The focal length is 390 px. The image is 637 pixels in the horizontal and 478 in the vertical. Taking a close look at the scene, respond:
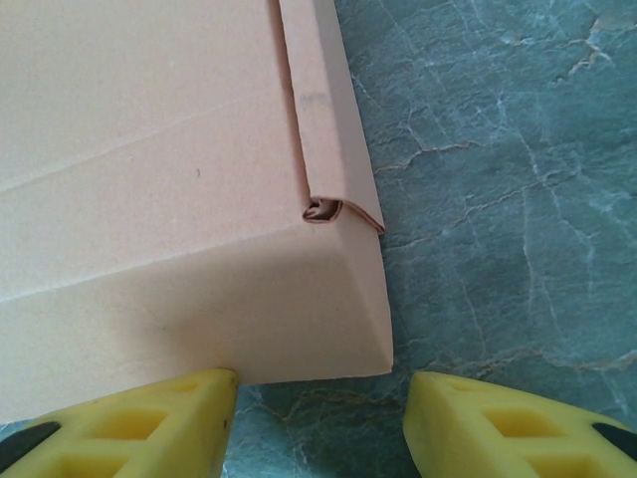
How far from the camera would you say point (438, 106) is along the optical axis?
97mm

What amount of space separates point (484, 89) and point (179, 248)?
7.9cm

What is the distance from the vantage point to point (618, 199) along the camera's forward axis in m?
0.083

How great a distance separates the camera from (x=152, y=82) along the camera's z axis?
85 millimetres

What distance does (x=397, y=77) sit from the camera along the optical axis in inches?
4.00

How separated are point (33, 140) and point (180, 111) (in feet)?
0.139

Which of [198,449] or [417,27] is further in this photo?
[417,27]

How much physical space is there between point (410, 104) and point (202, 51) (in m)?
0.052

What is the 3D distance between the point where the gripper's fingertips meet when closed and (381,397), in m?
0.015

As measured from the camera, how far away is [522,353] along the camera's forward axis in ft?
0.281

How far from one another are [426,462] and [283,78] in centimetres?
8.6

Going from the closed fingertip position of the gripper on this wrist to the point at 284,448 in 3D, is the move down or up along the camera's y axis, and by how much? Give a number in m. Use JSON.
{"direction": "down", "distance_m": 0.020}

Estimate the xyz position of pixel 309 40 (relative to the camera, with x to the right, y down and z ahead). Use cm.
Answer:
(-0.3, -3.8, 7.6)

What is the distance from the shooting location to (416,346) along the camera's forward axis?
9.3cm

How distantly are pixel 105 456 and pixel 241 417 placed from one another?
5.2 cm

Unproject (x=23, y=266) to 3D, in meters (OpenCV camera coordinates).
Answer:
(-0.068, 0.007, 0.087)

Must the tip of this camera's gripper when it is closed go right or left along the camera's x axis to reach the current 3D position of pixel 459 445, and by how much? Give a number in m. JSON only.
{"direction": "right", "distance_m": 0.023}

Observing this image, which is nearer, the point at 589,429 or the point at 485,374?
the point at 589,429

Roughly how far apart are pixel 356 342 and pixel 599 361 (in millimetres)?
51

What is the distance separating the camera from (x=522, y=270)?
8.7cm

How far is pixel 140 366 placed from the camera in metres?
0.093

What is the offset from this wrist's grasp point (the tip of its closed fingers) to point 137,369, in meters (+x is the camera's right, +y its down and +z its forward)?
(-0.045, -0.002, 0.001)

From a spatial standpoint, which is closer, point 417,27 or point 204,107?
point 204,107

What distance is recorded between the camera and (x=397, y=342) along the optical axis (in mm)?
95

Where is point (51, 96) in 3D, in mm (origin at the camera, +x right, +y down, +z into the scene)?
(-66, -34, 94)
